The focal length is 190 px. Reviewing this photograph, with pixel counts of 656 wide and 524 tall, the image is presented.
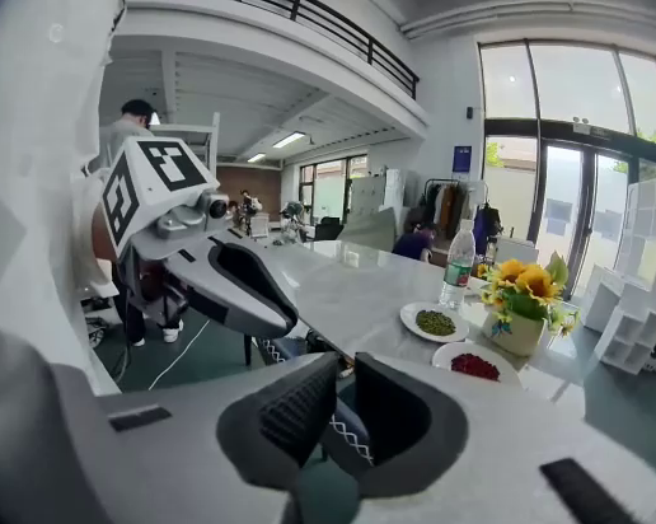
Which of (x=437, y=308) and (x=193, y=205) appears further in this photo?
(x=437, y=308)

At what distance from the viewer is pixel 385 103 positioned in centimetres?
215.4

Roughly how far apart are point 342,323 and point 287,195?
5900 mm

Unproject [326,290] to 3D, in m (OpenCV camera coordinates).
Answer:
(-0.006, 0.080, 0.538)

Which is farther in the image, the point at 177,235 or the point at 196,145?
the point at 196,145

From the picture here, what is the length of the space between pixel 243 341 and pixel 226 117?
3.819 meters

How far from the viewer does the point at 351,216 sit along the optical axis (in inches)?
165.16

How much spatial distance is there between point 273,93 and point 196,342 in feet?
10.791

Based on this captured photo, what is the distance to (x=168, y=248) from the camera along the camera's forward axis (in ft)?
0.380

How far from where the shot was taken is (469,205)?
7.908 ft

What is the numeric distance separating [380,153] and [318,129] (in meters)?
1.461

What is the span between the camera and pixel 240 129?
345.5cm

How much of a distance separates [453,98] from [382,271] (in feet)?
12.675

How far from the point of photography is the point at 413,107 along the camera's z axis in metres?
2.426

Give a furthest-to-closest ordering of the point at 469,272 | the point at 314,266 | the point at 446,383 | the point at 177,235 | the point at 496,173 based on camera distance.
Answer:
the point at 496,173, the point at 314,266, the point at 469,272, the point at 177,235, the point at 446,383

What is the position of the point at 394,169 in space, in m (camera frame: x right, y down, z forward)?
(1.238, -1.734, 3.269)

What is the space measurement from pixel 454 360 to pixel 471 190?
3103 millimetres

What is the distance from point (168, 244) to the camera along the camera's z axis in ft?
0.386

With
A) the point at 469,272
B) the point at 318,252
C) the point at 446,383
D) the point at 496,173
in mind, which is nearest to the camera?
the point at 446,383

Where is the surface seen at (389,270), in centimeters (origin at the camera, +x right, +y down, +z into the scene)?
(24.0, 3.3, 72.6)

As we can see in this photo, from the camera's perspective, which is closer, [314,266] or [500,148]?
[314,266]

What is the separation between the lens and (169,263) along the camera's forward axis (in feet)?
0.368

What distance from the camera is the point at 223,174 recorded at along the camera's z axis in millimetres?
4930
